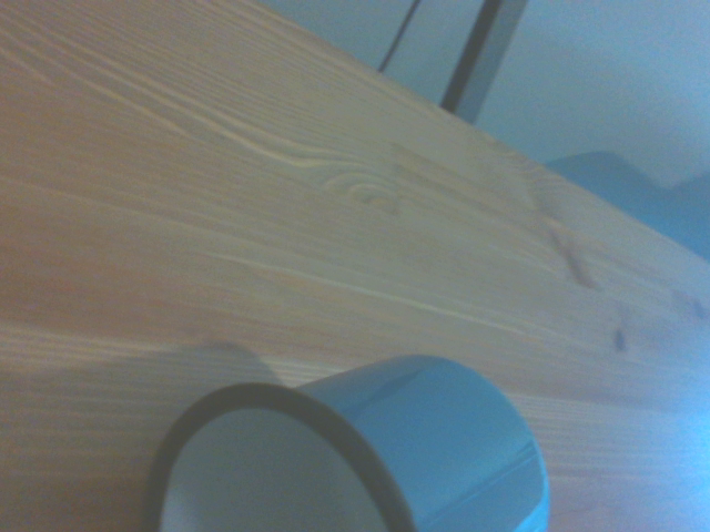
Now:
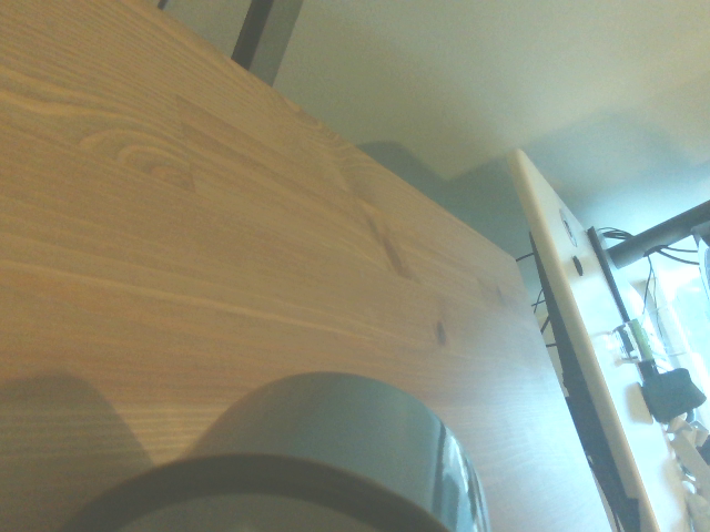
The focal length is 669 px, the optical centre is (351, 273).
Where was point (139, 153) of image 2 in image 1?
[361, 189]
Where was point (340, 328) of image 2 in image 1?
[511, 327]
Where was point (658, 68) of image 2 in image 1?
out of view
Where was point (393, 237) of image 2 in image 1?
[576, 250]
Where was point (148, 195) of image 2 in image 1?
[365, 220]
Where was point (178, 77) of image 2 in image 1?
[394, 127]
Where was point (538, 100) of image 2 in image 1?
out of view
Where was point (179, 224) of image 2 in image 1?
[385, 241]
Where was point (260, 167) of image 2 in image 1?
[453, 194]
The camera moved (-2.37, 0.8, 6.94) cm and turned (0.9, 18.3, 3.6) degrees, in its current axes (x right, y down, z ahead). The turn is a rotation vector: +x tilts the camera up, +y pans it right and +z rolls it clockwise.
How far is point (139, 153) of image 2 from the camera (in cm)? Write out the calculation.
Match in image 1: (361, 189)
Lens distortion: small
Without the rotation = (361, 189) rotated by (-0.9, -18.3, -3.6) degrees = (136, 202)
Parallax in y = 202 - 153 = 49 px
Pixels from centre = 202 - 273 = -71 px
Depth = (focal length * move down - pixels from centre * move ahead) / parallax = (669 * 0.8 - (-71) * 6.94) / 49 = (535.2 - (-492.74)) / 49 = 1027.94 / 49 = 21.0 cm
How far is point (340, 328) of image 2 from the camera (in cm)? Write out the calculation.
Match in image 1: (511, 327)
Lens distortion: small
Without the rotation = (511, 327) rotated by (-0.9, -18.3, -3.6) degrees = (298, 333)
Parallax in x = 298 - 340 = -42 px
Pixels from centre = 298 - 351 = -53 px
Depth = (focal length * move right - pixels from centre * move ahead) / parallax = (669 * (-2.37) - (-53) * 6.94) / (-42) = (-1585.53 - (-367.82)) / (-42) = -1217.71 / (-42) = 29.0 cm
